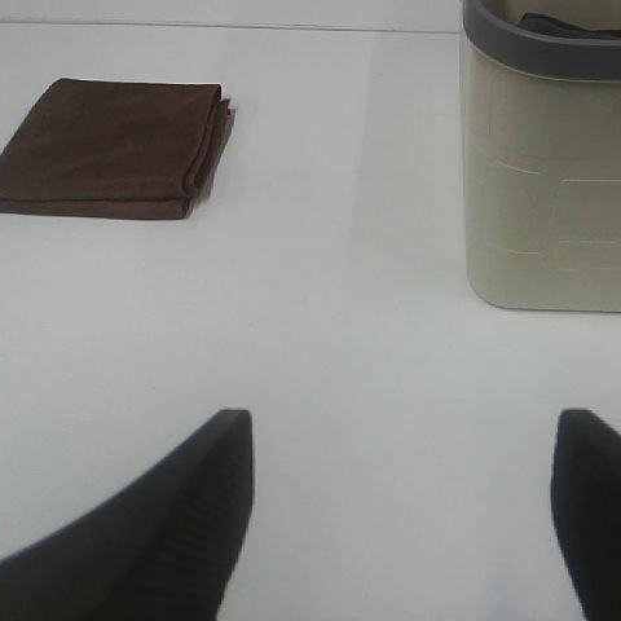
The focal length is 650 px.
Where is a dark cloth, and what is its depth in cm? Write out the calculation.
Position in the image: (102, 149)
Edges: (8, 144), (216, 154)
Size in pixels = sqrt((216 - 8)^2 + (154 - 144)^2) = 208 px
Real size ≈ 16.6 cm
Depth = focal length * real size / size in pixels = 650 * 16.6 / 208 = 51.9 cm
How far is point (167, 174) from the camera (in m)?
0.507
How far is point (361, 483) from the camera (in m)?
0.371
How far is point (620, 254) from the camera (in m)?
0.388
